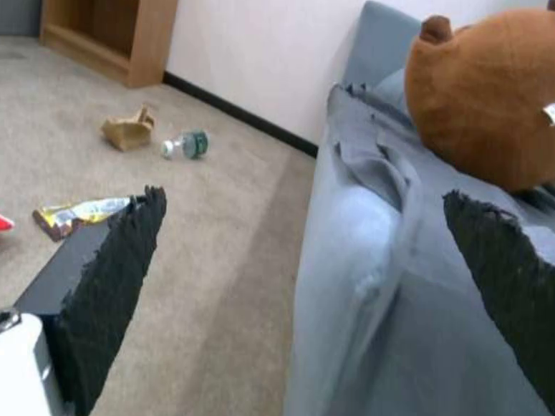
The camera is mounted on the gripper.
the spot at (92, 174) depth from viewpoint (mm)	797
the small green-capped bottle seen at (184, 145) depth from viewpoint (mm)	1062
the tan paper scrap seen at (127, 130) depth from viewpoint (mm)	957
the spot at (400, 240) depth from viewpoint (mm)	195
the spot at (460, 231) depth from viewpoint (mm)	116
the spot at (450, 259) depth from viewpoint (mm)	190
